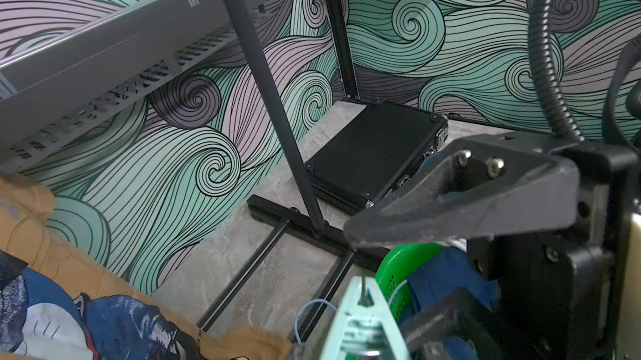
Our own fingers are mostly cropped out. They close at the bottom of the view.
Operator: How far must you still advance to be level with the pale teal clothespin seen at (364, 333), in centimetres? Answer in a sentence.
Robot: The axial distance from the jaws to the pale teal clothespin seen at (364, 333) is 1.2 centimetres.
